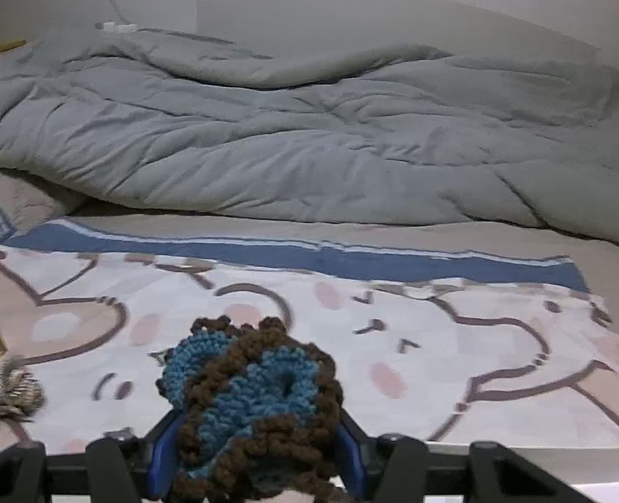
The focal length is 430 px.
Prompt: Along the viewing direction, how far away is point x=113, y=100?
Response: Close to 72.3 centimeters.

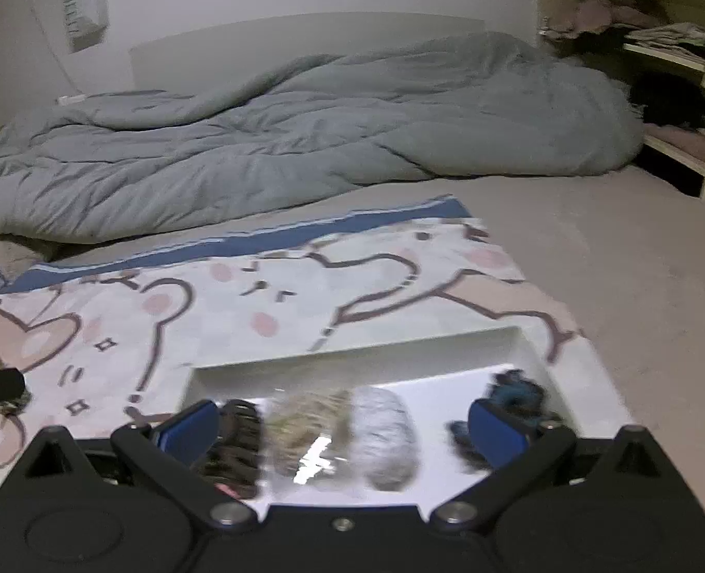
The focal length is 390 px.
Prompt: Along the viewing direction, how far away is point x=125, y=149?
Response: Close to 74.1 centimeters.

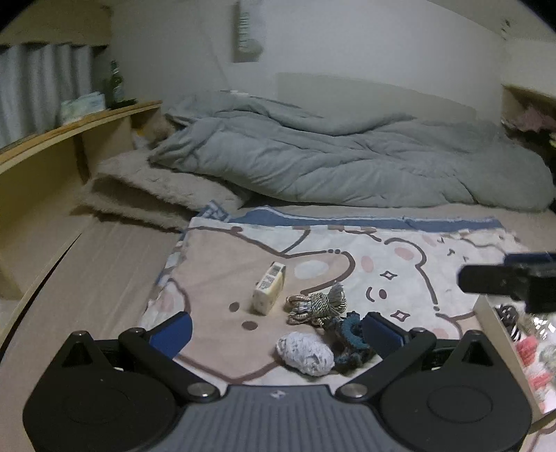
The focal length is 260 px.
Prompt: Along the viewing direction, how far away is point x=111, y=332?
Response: Close to 35.4 centimeters.

